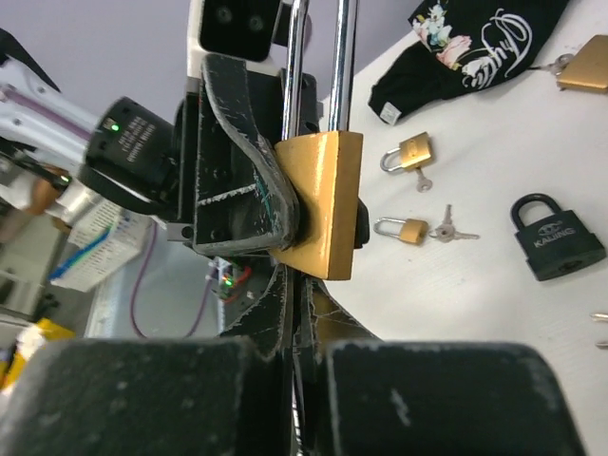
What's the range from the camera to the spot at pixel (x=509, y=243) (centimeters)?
37.3 cm.
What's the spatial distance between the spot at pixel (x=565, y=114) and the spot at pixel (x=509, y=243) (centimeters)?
16.1 cm.
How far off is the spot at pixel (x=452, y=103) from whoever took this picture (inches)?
20.0 in.
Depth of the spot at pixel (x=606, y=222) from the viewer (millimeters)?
329 mm.
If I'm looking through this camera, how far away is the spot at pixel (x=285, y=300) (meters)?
0.102 m.
